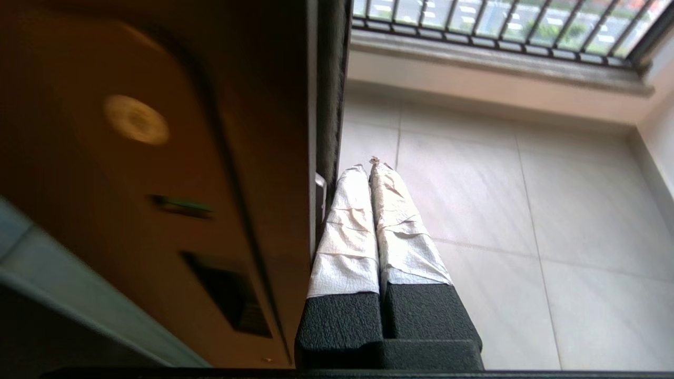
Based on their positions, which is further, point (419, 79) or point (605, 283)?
point (419, 79)

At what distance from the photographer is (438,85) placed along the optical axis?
1.747 metres

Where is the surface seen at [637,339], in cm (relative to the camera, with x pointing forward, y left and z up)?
(118.2, -106.1, -50.2)

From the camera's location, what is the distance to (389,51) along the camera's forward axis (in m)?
1.629

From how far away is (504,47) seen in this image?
5.343 ft

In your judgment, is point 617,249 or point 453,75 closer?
point 617,249

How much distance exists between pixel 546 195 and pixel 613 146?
607 millimetres

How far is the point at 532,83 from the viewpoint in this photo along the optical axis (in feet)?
5.475

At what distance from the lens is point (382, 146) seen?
163.5 centimetres

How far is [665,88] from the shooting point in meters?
1.595

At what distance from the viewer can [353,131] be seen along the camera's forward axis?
1.680 meters

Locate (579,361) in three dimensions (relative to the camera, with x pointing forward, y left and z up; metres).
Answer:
(1.128, -0.818, -0.552)

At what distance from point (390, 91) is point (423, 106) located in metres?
0.196

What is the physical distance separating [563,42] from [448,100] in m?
0.574

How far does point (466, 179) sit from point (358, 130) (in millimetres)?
560

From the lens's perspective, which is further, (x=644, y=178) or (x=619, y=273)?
(x=644, y=178)

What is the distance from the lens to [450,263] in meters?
1.309

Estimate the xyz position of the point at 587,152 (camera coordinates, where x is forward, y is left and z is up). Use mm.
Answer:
(1718, -1287, 223)

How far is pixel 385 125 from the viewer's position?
1721 millimetres

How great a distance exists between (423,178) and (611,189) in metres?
0.911
